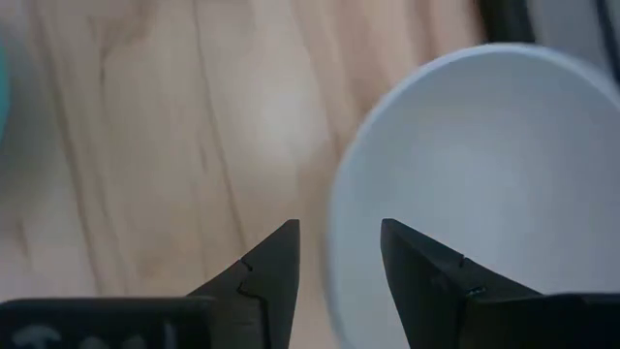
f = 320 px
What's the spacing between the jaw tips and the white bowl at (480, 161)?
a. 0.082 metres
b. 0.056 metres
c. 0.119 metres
c
